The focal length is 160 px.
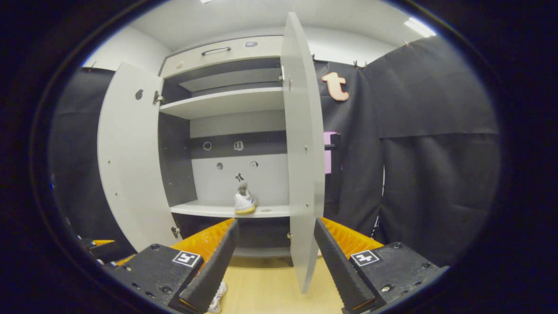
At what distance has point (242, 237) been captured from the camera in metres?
0.587

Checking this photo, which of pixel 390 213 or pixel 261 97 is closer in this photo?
pixel 261 97

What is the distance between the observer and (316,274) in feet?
1.387

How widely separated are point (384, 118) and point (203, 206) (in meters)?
1.265

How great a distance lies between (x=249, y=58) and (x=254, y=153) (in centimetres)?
48.4

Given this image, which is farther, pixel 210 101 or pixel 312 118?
pixel 210 101

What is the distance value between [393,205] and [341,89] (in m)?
1.074

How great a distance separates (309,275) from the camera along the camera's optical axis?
207 millimetres

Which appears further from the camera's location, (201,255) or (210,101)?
(210,101)

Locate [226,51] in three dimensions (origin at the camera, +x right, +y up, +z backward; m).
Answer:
(-0.190, 0.451, -0.407)

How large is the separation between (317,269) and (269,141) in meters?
0.707

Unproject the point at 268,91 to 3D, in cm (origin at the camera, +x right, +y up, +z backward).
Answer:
(-3.1, 24.0, -45.0)

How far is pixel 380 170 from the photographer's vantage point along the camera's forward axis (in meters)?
0.972

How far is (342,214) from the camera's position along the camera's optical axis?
3.304ft

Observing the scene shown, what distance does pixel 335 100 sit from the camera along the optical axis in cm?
98.0

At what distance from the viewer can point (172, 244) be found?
0.388 metres

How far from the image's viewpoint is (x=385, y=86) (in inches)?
30.55

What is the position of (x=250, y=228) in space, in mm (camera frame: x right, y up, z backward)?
(-140, -404, -667)

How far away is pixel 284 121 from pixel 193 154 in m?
0.509

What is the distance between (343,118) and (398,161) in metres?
0.524

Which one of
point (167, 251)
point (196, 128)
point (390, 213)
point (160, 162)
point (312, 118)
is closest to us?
point (167, 251)

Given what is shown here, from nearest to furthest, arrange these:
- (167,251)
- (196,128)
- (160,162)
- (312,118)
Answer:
1. (167,251)
2. (312,118)
3. (160,162)
4. (196,128)

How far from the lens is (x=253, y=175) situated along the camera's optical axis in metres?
0.733
